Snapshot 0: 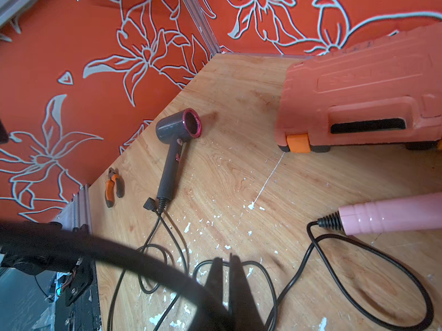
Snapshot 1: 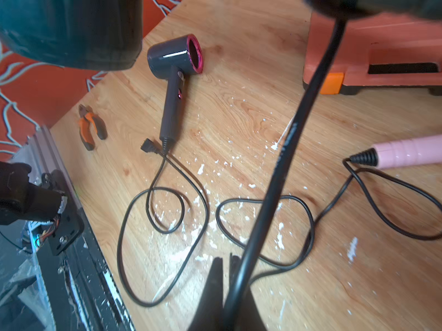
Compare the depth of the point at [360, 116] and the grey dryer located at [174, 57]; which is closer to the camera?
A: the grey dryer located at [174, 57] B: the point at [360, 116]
B

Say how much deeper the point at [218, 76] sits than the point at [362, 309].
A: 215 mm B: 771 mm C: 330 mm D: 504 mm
A

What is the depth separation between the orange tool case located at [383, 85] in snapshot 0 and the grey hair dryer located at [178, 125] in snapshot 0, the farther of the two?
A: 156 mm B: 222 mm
B

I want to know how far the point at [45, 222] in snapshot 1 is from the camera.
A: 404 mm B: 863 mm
A

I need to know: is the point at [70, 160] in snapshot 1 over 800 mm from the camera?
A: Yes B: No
B

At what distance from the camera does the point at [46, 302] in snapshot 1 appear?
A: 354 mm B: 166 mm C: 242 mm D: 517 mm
A

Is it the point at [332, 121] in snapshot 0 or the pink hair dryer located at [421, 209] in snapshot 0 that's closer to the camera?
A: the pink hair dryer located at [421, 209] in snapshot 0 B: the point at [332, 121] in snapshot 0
A

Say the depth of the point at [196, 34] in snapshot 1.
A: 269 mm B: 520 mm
B

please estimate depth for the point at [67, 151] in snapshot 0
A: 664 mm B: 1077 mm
A

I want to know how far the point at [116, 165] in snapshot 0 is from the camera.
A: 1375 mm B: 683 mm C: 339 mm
B

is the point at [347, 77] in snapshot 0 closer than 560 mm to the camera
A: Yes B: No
A

